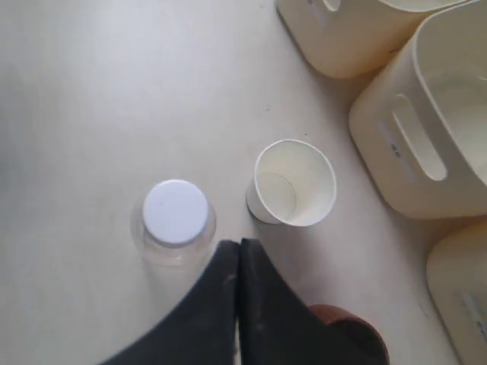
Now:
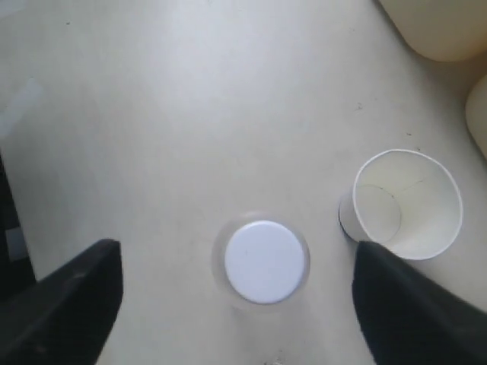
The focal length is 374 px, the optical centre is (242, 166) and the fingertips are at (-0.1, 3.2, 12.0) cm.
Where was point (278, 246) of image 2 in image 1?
[188, 199]
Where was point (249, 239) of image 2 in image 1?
[164, 194]
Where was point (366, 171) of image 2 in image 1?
[265, 156]
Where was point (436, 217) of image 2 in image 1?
[319, 195]
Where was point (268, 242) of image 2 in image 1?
[179, 196]
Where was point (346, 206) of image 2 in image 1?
[251, 188]
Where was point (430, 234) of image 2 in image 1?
[314, 209]
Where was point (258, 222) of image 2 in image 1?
[171, 180]
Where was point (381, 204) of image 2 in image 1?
[281, 190]
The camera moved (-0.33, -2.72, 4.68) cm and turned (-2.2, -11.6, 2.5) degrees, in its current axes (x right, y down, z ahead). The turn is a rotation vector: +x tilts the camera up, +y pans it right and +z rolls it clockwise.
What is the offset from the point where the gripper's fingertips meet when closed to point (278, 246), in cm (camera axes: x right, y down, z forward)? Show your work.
In image 1: (188, 199)
Lens distortion: small
With the camera's turn undone = (188, 199) rotated by (2.2, 11.6, -2.5) degrees = (265, 185)
Parallax in y = 185 - 246 = -61 px
Pixels from centre = 185 - 166 = 19 px
Depth = (focal length × move down - pixels from centre × move ahead) / parallax = (374 × (-2.72) - 19 × 4.68) / (-61) = (-1017.28 - 88.92) / (-61) = -1106.2 / (-61) = 18.1 cm
Right of the camera = (x - centre x) × depth / focal length = (278 - 242) × 18.1 / 374 = 1.7 cm
Down from the camera = (y - centre y) × depth / focal length = (246 - 166) × 18.1 / 374 = 3.9 cm
Offset = (right, down, depth) - fingertips = (1.7, 3.9, 18.1) - (-0.1, 3.2, 12.0) = (1.8, 0.7, 6.1) cm
Between the fingers? no
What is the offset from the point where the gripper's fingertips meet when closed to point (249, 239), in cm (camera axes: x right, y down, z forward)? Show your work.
In image 1: (164, 194)
Lens distortion: small
With the camera's turn undone = (164, 194) rotated by (2.2, 11.6, -2.5) degrees = (242, 181)
Parallax in y = 181 - 239 = -58 px
Pixels from centre = 181 - 166 = 15 px
Depth = (focal length × move down - pixels from centre × move ahead) / parallax = (374 × (-2.72) - 15 × 4.68) / (-58) = (-1017.28 - 70.2) / (-58) = -1087.48 / (-58) = 18.7 cm
Right of the camera = (x - centre x) × depth / focal length = (249 - 242) × 18.7 / 374 = 0.4 cm
Down from the camera = (y - centre y) × depth / focal length = (239 - 166) × 18.7 / 374 = 3.6 cm
Offset = (right, down, depth) - fingertips = (0.4, 3.6, 18.7) - (-0.1, 3.2, 12.0) = (0.5, 0.4, 6.7) cm
Between the fingers? no
